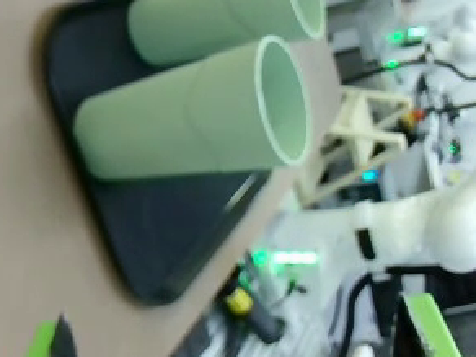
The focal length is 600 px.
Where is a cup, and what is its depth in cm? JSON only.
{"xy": [224, 113], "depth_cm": 36.9}
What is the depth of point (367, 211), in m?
0.97
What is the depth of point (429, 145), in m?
2.43
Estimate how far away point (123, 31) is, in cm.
52.2
